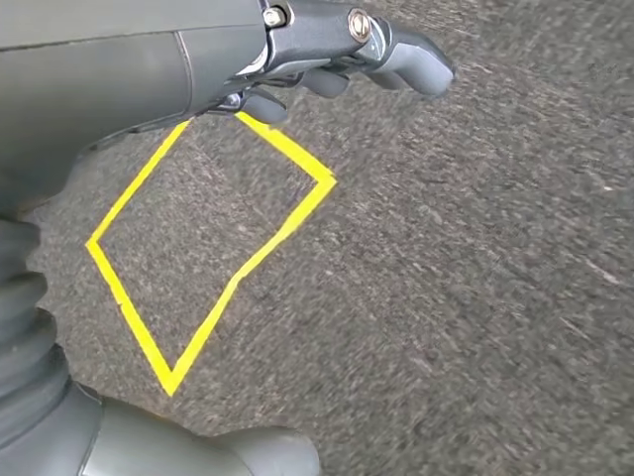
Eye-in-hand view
Prompt: Give the depth of pixel (607, 361) relative to the camera. I need it in inches. Number only.
Response: 19.3

Prompt: What's the camera's distance to pixel (573, 394)? I need it in inches. Number only.
Response: 19.6

Prompt: Please verify whether the lens is less than 10 inches from pixel (497, 386). (yes/no)
Response: No.

Prompt: how far apart pixel (446, 415) and pixel (573, 394)
I need it in inches. Number only.
Response: 6.1

Prompt: How far into the scene is pixel (600, 386), counting from the camera? I need it in inches. Number only.
Response: 19.1

Prompt: Quick one: depth of pixel (505, 294)? I need it in inches. Number only.
Response: 22.5

Prompt: Along the viewing direction, how far away is pixel (446, 415)? I need it in inches. Number only.
Response: 22.0

